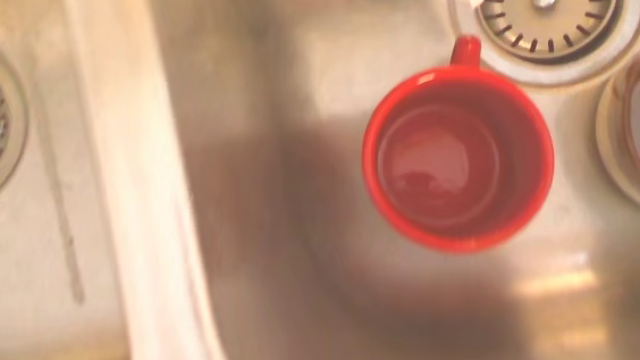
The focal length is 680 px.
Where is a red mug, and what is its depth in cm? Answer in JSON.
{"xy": [460, 153], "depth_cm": 42.2}
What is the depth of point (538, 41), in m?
0.42
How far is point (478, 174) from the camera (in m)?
0.42
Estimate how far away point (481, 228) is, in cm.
37.1
